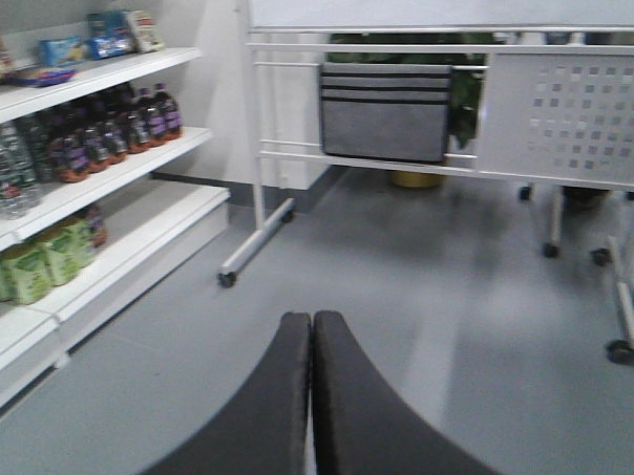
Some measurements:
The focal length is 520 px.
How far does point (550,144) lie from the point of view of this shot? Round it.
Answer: 5 ft.
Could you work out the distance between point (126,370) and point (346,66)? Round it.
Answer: 4 ft.
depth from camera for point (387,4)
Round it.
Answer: 5 ft.
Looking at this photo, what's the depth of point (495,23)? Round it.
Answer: 4 ft.
